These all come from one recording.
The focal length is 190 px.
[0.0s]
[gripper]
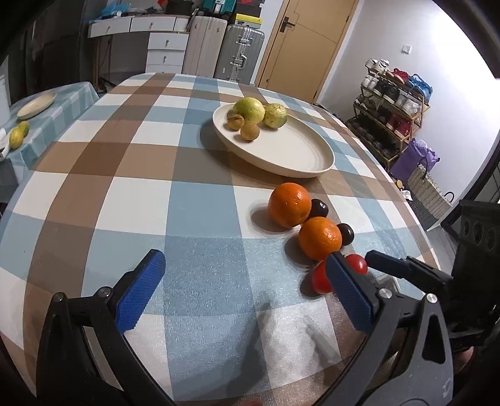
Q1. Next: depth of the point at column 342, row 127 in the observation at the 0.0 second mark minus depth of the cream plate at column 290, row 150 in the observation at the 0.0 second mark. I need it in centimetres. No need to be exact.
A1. Something like 29 centimetres.

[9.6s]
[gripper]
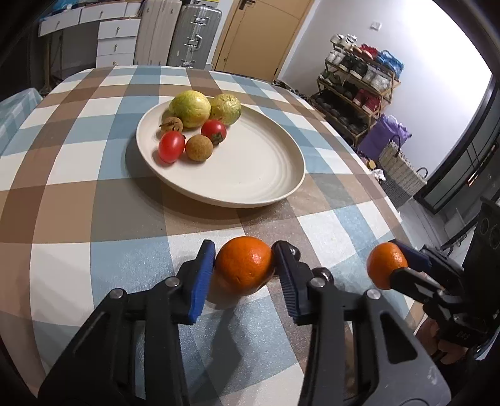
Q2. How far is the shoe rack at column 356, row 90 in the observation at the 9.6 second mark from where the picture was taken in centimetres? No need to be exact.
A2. Close to 146 centimetres.

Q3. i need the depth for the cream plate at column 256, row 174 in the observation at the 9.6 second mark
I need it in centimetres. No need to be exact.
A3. About 25 centimetres from the camera.

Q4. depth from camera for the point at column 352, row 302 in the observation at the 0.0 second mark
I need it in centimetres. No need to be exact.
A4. Its depth is about 7 centimetres.

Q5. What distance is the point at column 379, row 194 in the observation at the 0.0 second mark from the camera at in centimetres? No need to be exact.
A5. 36 centimetres from the camera.

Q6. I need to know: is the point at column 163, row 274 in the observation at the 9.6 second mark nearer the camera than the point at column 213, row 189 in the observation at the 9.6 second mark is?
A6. Yes.

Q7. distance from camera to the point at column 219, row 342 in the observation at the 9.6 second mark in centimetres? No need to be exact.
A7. It's about 12 centimetres away.

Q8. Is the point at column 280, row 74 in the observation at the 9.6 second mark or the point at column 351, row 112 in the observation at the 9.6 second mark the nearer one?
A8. The closer one is the point at column 351, row 112 in the observation at the 9.6 second mark.

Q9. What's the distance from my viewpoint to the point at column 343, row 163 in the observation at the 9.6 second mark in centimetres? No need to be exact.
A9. Around 40 centimetres.

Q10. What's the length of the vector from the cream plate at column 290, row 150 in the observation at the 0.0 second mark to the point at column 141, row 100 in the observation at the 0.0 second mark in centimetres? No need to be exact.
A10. About 34 centimetres apart.

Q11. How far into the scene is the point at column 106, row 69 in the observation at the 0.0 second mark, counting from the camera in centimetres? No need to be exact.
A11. 160 centimetres or so.

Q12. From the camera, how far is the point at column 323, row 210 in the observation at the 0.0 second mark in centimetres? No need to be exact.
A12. Roughly 22 centimetres from the viewpoint.

